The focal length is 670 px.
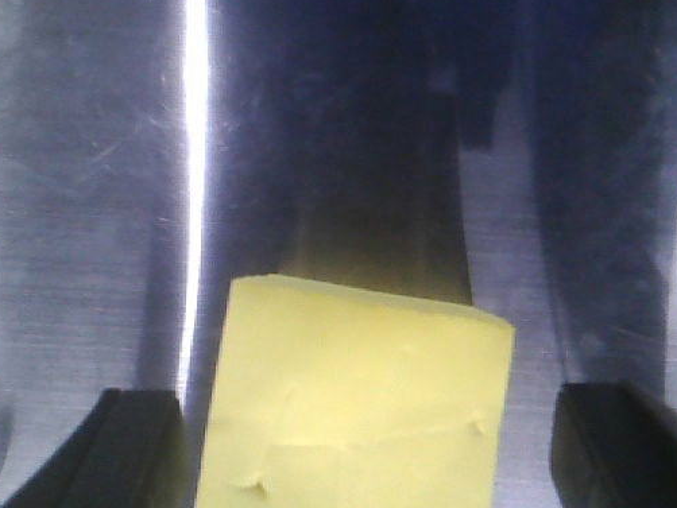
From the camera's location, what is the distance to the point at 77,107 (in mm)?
185

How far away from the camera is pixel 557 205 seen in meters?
0.177

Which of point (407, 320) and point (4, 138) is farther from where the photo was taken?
point (4, 138)

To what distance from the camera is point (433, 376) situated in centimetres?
13.5

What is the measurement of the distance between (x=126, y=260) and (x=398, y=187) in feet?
0.252

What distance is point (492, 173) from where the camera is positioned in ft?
0.584

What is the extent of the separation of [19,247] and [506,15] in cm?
14.5

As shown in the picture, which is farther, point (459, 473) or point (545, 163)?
point (545, 163)

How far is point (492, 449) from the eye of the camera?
13.6cm

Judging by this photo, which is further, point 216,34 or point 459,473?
point 216,34

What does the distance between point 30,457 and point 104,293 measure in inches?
1.95

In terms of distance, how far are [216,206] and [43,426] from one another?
0.076m

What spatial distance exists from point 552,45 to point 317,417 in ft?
0.377

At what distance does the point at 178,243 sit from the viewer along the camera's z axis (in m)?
0.184

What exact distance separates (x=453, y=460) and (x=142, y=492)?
69 millimetres

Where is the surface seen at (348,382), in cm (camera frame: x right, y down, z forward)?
(0.2, 2.6, 13.4)

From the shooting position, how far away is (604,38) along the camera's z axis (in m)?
0.175

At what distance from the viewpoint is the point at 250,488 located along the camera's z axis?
136mm

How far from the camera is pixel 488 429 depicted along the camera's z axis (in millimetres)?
136

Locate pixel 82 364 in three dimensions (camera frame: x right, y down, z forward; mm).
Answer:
(-69, 30, 187)

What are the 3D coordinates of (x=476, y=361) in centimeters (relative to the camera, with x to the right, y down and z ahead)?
(2.8, 2.2, 13.6)
